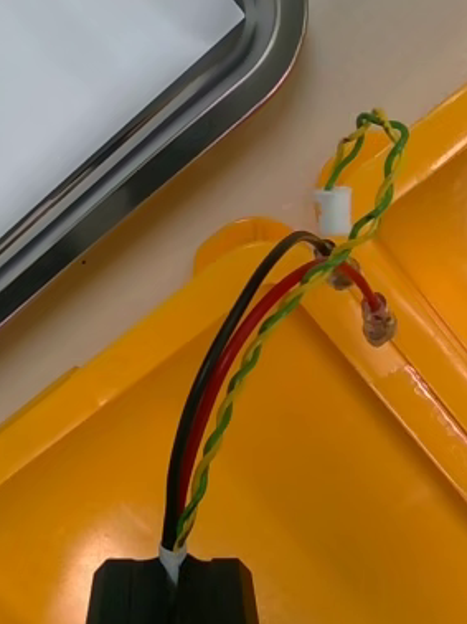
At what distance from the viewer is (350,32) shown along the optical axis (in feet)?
0.821

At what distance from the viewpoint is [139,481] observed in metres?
0.318

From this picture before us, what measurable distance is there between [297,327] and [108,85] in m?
0.131

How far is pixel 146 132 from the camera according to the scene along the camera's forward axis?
0.252 meters

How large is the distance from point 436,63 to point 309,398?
0.152m

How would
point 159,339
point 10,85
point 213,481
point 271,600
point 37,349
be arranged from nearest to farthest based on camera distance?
point 159,339, point 10,85, point 37,349, point 213,481, point 271,600

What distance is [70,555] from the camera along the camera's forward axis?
0.334m

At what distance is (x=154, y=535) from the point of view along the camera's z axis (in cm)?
33.1

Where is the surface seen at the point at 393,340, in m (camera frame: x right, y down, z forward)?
(0.053, 0.009, 0.226)

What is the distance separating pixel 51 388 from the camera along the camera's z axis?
23.2cm

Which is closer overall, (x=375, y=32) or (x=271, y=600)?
(x=375, y=32)

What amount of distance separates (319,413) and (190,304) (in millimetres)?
115

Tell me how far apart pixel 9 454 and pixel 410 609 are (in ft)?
0.750

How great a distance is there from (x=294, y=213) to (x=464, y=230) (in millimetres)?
71

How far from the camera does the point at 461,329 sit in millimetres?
295

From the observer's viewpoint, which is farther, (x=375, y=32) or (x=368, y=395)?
(x=368, y=395)

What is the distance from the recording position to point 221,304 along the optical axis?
0.715ft

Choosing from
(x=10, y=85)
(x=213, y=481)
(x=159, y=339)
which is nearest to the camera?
(x=159, y=339)

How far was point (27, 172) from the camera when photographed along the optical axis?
261 millimetres

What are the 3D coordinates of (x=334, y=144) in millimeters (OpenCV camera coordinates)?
(41, -68, 265)

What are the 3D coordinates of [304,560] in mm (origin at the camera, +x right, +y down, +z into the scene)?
(35, 123, 338)

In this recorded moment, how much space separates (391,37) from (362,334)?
0.119m

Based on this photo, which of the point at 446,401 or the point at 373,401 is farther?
the point at 373,401
